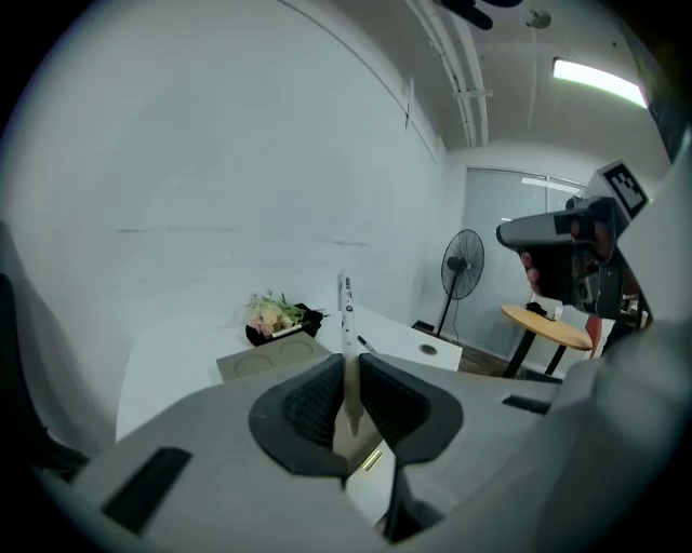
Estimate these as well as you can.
Question: Tell me how far it is between the point at [375, 177] and the point at [399, 214]. Report lengths in centimeters.
Answer: 39.0

Question: How far back from the lens is the point at [375, 177], in centimeters?
Answer: 85.0

Question: From where the camera sits, does the point at [330, 164] lie nearer than the point at [248, 334]? True or false?
Answer: false

Question: Measure the straight-line distance from the point at [248, 334] to the point at [346, 293]. Report lengths in centimeters.
Answer: 43.4

